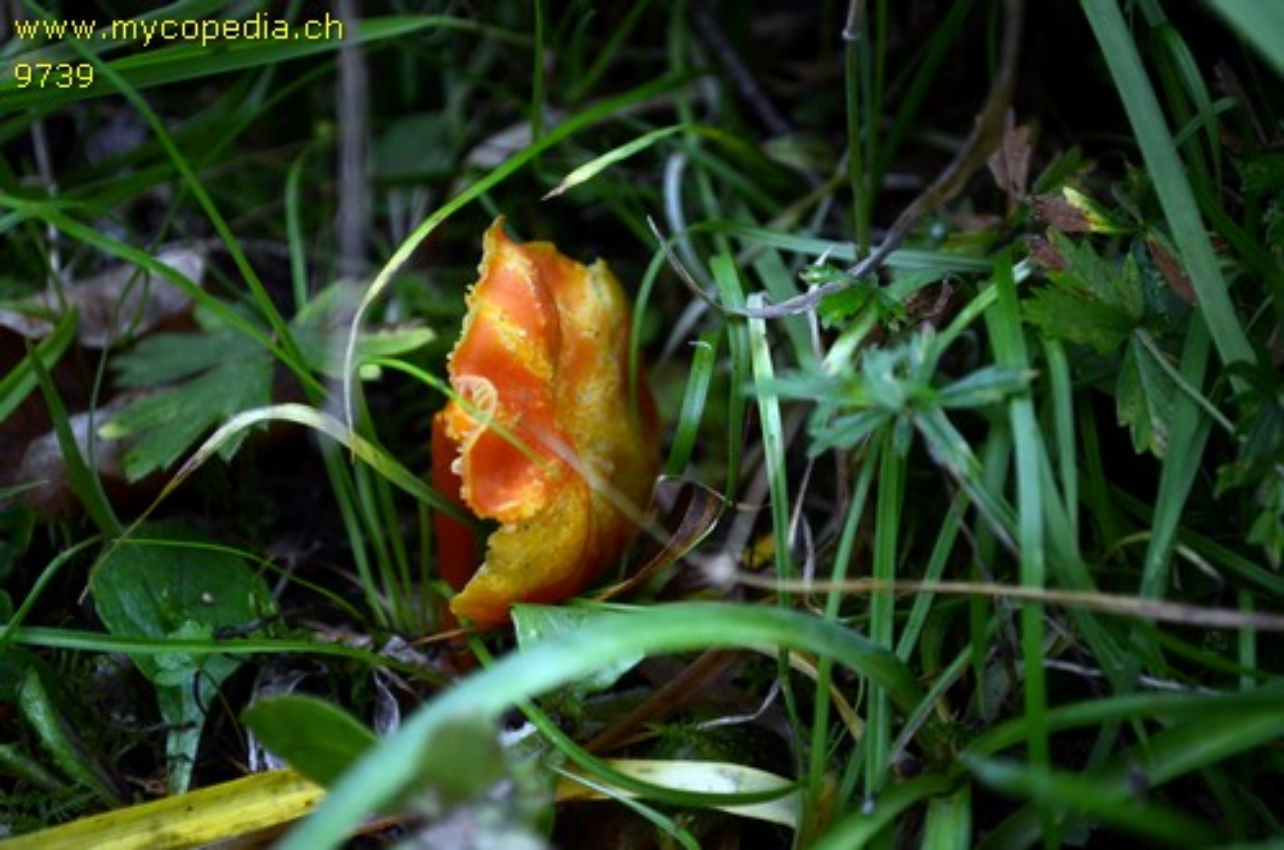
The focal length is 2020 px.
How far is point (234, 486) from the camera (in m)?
0.316
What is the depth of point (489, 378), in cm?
26.6
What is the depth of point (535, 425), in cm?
26.8
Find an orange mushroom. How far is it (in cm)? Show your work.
Pixel: (540, 430)
Edges: (504, 620), (550, 245)
Size in pixels = √((550 - 504)² + (620 - 245)²) = 378 px
True size ≈ 5.1 cm
Depth = focal length × true size / size in pixels = 2020 × 5.1 / 378 = 27.3 cm
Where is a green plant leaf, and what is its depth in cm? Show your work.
Pixel: (178, 612)
Edges: (165, 525), (186, 789)
Size in pixels = √((186 - 165)² + (789 - 525)²) = 265 px
True size ≈ 3.8 cm
Depth = focal length × true size / size in pixels = 2020 × 3.8 / 265 = 29.0 cm
